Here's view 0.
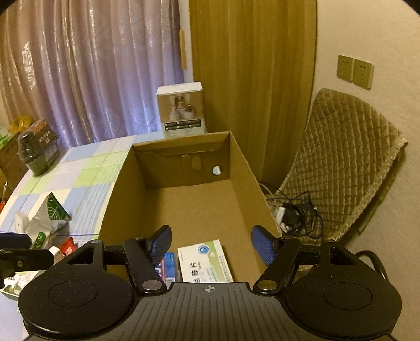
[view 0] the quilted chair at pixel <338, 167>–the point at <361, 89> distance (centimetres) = 28.2
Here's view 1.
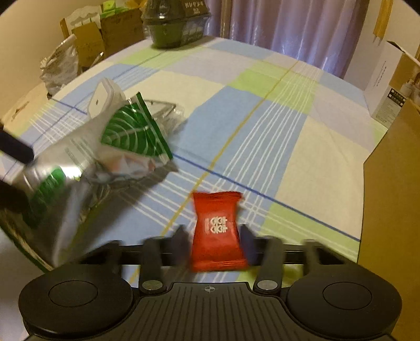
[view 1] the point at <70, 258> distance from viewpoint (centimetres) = 14.1
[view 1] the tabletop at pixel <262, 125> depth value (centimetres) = 25.5
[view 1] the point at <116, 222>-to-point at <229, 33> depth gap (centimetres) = 91.9
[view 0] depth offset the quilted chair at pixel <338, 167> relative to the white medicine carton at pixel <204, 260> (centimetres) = 25.8
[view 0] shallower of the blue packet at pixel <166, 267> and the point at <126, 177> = blue packet at pixel <166, 267>
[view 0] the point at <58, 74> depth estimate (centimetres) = 102.7
